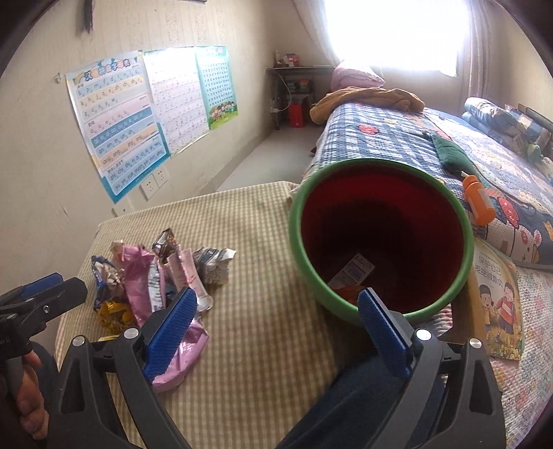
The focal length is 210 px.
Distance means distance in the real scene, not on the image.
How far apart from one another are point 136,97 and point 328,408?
1.103 m

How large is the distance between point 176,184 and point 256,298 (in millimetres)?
958

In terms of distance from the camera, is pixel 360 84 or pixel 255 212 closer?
pixel 255 212

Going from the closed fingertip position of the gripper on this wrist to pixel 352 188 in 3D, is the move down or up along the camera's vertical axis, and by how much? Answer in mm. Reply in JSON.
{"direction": "up", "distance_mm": 111}

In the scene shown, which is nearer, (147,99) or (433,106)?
(147,99)

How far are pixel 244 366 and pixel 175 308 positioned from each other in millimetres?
183

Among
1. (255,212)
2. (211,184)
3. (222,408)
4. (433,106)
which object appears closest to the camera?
(222,408)

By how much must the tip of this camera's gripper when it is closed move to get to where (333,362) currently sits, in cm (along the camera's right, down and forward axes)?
(6.7, 11.7, 8.3)

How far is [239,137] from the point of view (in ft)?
5.137

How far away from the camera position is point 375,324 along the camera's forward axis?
84 mm

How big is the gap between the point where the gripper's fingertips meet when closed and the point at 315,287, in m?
0.097

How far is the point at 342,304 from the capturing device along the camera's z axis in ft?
0.647

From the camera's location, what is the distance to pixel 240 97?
143.6 cm

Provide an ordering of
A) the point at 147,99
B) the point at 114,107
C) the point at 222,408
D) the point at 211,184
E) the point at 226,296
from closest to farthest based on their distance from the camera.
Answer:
the point at 222,408 < the point at 226,296 < the point at 114,107 < the point at 147,99 < the point at 211,184

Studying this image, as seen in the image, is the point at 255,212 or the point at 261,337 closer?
the point at 261,337

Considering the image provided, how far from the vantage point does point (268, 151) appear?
1757 millimetres

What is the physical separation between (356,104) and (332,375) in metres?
1.309

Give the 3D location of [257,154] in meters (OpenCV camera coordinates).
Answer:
(-0.167, -0.674, 1.737)

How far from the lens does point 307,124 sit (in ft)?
7.309

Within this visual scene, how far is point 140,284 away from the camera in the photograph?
9.65 inches

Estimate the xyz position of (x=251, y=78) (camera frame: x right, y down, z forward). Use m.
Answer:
(-0.225, -1.376, 1.516)

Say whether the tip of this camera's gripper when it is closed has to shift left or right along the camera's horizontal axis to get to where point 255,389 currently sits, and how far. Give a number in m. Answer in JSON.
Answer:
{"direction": "left", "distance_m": 0.026}

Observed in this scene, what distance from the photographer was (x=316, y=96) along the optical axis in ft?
6.945

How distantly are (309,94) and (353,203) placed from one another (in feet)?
7.525

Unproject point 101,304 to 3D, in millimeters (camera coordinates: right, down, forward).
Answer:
(-322, 131, 274)

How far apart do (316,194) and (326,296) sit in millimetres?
148

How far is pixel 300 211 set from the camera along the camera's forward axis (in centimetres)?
25.7
